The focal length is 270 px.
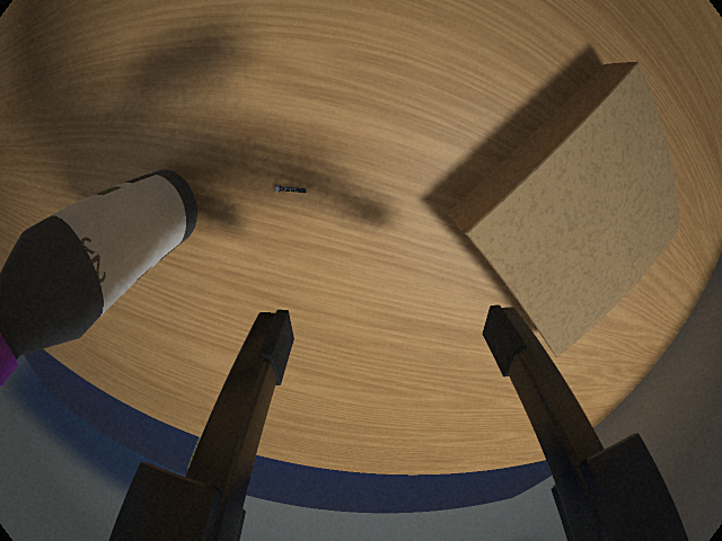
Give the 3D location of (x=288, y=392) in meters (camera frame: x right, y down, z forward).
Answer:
(-0.074, 0.124, 0.254)

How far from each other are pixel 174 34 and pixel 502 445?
24.29 inches

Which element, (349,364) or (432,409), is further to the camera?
(432,409)

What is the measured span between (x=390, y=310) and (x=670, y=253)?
1.158 feet

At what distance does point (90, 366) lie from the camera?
270 millimetres

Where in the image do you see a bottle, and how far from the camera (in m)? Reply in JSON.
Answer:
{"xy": [88, 260], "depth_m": 0.073}

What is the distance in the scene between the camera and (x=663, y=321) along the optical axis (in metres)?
0.231

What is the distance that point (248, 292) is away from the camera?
0.194 metres

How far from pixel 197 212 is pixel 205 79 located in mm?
90

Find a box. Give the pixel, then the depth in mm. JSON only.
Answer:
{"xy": [579, 206], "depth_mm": 124}

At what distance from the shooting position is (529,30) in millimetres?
102

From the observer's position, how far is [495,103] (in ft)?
0.426

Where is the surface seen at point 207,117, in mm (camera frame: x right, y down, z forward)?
(-95, -95, 133)

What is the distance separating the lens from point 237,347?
0.223m

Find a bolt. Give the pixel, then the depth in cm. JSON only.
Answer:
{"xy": [289, 189], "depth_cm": 15.4}

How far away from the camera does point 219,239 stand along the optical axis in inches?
6.81

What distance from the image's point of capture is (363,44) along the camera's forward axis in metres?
0.116

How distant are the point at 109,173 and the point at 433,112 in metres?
0.240

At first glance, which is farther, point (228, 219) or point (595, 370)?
point (595, 370)

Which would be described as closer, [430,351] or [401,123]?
[401,123]
